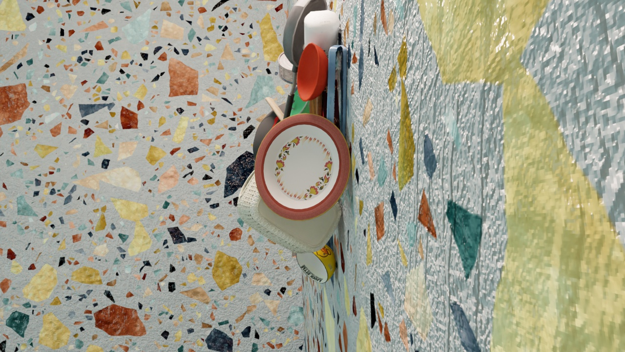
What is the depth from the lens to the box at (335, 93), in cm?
94.6
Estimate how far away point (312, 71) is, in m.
0.936
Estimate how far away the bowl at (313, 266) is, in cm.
122.7
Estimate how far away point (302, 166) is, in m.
0.948
